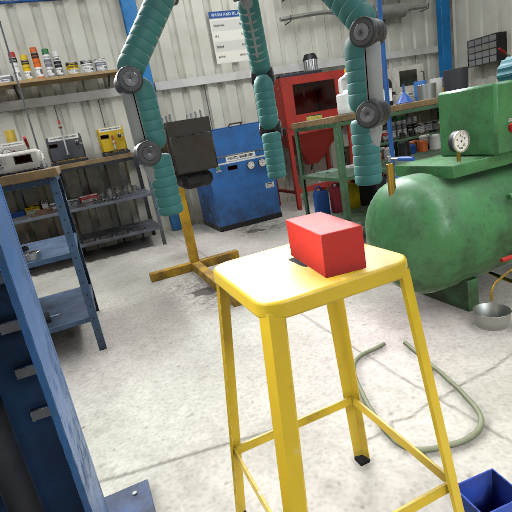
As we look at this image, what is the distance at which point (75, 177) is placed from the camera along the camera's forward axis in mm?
4313

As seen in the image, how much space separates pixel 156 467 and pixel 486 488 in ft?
2.837

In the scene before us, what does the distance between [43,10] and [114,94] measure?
89.1cm

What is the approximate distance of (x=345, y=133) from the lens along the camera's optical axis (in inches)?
211.25

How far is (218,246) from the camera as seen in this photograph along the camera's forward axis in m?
3.722

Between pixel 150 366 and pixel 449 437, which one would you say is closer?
pixel 449 437

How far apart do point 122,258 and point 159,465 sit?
2.831 meters

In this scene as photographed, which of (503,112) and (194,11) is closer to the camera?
(503,112)

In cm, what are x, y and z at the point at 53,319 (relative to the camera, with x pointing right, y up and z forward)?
(-98.2, -30.8, 213.2)

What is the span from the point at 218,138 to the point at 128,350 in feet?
8.239

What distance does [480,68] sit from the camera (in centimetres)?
535.1

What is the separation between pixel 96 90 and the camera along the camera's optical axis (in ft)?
13.795

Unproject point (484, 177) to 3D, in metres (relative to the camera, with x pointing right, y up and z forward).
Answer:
(0.940, 0.323, 1.808)

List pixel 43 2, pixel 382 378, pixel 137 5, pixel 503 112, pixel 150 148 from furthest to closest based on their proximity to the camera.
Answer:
pixel 137 5, pixel 43 2, pixel 503 112, pixel 382 378, pixel 150 148

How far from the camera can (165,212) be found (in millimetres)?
276

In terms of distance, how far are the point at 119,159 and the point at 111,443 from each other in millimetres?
2921

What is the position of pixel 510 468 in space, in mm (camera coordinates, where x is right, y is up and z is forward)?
(619, -517, 1069)

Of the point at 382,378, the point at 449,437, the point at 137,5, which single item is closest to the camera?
the point at 449,437

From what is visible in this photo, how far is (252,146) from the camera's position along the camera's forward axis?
419.1 centimetres

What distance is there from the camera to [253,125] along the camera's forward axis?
13.631ft

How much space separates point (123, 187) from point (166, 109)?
95.6cm

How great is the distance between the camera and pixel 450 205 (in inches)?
66.63
